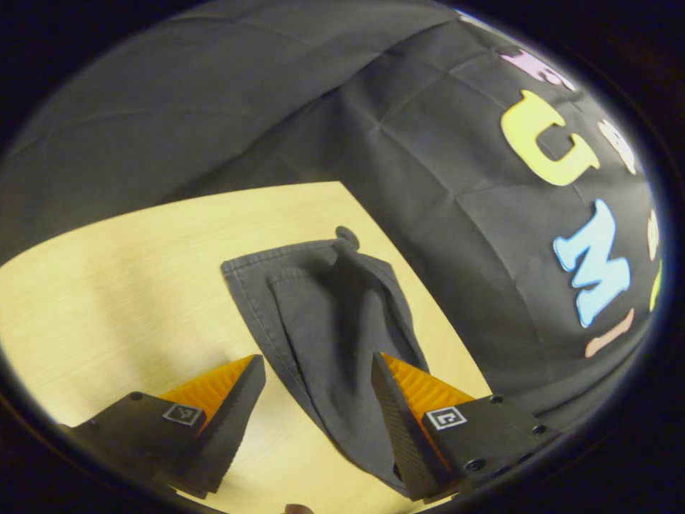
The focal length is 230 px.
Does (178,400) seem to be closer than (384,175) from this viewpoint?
Yes

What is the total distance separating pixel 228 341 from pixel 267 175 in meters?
1.181

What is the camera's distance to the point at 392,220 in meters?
0.804

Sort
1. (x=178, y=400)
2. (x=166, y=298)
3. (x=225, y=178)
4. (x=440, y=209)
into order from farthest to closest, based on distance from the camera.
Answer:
1. (x=225, y=178)
2. (x=440, y=209)
3. (x=166, y=298)
4. (x=178, y=400)

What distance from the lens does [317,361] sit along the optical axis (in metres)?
0.253

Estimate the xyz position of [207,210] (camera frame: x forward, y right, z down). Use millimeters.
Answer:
(299, -207, -84)

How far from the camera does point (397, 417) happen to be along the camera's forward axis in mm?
70

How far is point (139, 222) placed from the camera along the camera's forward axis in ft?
0.678

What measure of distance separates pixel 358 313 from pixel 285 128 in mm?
1073

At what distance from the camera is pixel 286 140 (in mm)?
1040

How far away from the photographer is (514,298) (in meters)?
0.580

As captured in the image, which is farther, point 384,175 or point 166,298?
point 384,175

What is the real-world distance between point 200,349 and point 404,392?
0.205 meters

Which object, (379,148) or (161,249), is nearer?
(161,249)

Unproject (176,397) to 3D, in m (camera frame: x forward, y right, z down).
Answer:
(0.061, -0.071, 0.071)

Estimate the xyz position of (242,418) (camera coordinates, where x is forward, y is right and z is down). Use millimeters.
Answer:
(74, -45, 88)

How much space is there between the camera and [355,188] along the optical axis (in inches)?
34.38

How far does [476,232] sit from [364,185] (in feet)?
1.511

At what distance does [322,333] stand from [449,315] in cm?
62.3

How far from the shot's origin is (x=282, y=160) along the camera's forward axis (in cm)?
108.0

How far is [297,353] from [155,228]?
0.262 meters

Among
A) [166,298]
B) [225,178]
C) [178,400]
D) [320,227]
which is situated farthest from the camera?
[225,178]

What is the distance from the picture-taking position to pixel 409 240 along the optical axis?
0.776 m
